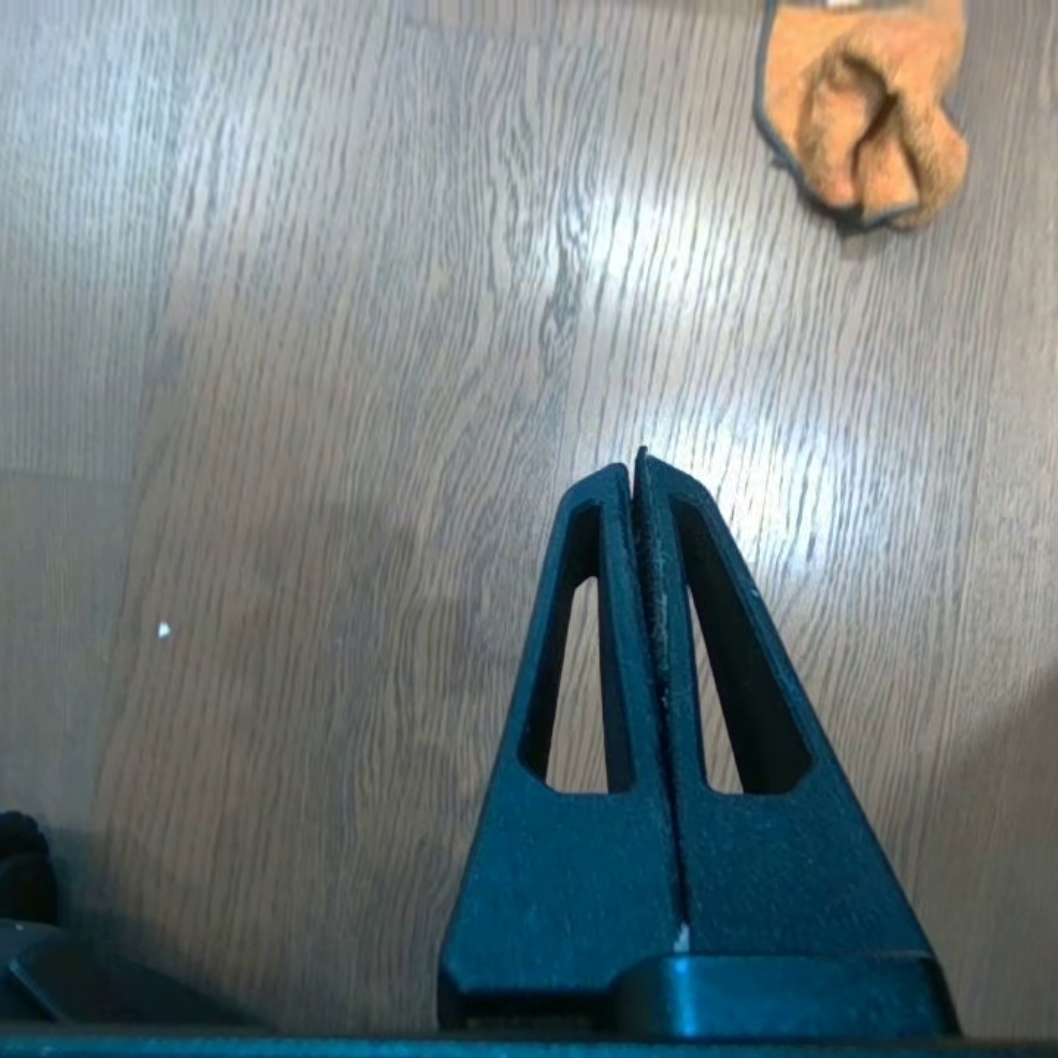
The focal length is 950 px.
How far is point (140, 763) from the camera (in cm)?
57.4
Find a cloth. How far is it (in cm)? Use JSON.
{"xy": [863, 118], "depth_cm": 52.8}
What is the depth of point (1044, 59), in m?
0.576
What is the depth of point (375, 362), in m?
0.573
